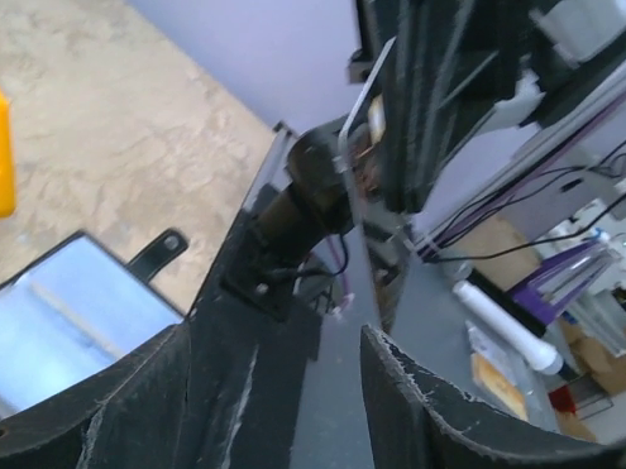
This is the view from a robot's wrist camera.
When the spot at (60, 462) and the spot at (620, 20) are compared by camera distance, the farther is the spot at (620, 20).
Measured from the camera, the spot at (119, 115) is 48.5 centimetres away.
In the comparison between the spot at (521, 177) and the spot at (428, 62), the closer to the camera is the spot at (428, 62).
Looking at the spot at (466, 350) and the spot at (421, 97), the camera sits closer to the spot at (421, 97).
